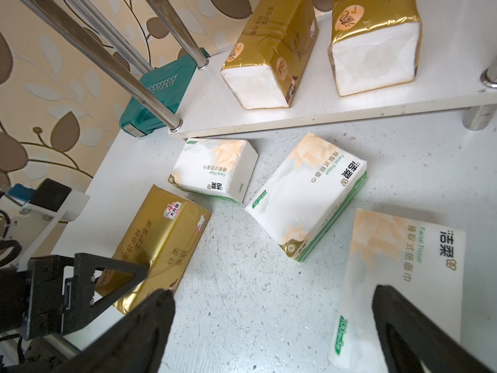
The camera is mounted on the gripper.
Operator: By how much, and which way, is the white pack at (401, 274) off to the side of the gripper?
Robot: That's 115 millimetres to the right.
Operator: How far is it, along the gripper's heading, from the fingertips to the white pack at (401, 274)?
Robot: Close to 68 millimetres.
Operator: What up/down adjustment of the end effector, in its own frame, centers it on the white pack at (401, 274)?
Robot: It's 61 millimetres down in the gripper's frame.
